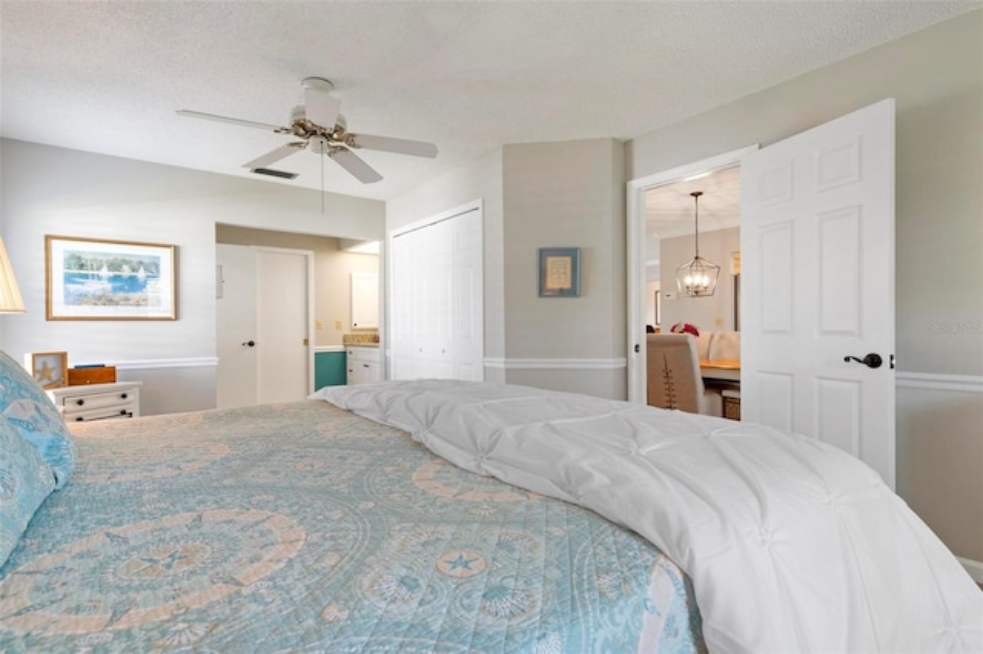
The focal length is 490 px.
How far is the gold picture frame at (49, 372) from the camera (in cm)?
315.8
